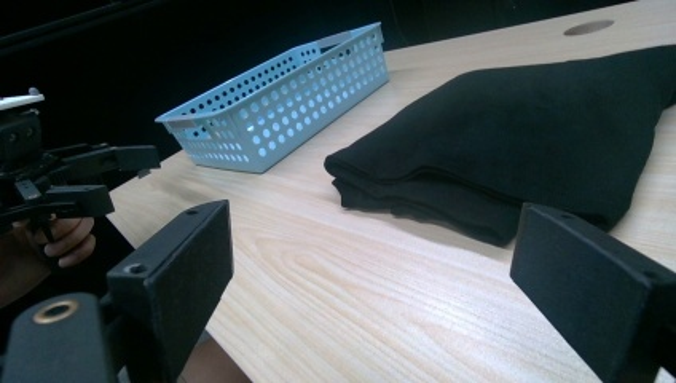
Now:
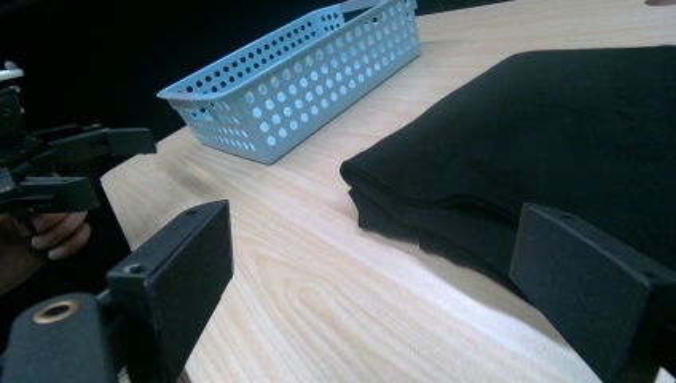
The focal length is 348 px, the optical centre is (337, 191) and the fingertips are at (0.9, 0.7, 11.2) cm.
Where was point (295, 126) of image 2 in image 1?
[283, 140]
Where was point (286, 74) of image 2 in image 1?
[274, 94]
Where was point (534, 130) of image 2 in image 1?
[476, 122]
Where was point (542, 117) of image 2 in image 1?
[481, 114]
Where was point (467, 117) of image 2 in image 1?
[425, 118]
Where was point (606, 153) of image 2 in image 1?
[526, 134]
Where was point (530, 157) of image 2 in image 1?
[473, 140]
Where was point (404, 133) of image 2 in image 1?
[375, 133]
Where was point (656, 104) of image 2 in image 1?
[562, 100]
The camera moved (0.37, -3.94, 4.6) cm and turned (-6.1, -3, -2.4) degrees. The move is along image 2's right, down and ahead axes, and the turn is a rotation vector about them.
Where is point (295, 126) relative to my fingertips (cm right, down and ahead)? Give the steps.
Same point in image 1: (283, 140)
Lens distortion: small
Corrected for the turn = (283, 140) rotated by (6.1, 3, 2.4) degrees = (304, 100)
Shift in y = 100 - 126 = -26 px
Pixels from centre = 100 - 191 = -91 px
Depth = (focal length * move down - pixels from centre * move ahead) / shift = (348 * (-3.94) - (-91) * 4.6) / (-26) = (-1371.12 - (-418.6)) / (-26) = -952.52 / (-26) = 36.6 cm
Right of the camera = (x - centre x) * depth / focal length = (295 - 337) * 36.6 / 348 = -4.4 cm
Down from the camera = (y - centre y) * depth / focal length = (126 - 191) * 36.6 / 348 = -6.8 cm
Offset = (right, down, depth) - fingertips = (-4.4, -6.8, 36.6) - (0.9, 0.7, 11.2) = (-5.3, -7.5, 25.4) cm
Would closing now pinch that exact spot? no
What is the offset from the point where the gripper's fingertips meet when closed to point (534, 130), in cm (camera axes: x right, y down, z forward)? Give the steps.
Same point in image 1: (476, 122)
Lens distortion: small
Corrected for the turn = (476, 122) rotated by (6.1, 3, 2.4) degrees = (505, 87)
Shift in y = 87 - 130 = -43 px
Pixels from centre = 87 - 191 = -104 px
Depth = (focal length * move down - pixels from centre * move ahead) / shift = (348 * (-3.94) - (-104) * 4.6) / (-43) = (-1371.12 - (-478.4)) / (-43) = -892.72 / (-43) = 20.8 cm
Right of the camera = (x - centre x) * depth / focal length = (534 - 337) * 20.8 / 348 = 11.8 cm
Down from the camera = (y - centre y) * depth / focal length = (130 - 191) * 20.8 / 348 = -3.6 cm
Offset = (right, down, depth) - fingertips = (11.8, -3.6, 20.8) - (0.9, 0.7, 11.2) = (10.9, -4.3, 9.6) cm
Would closing now pinch that exact spot? no
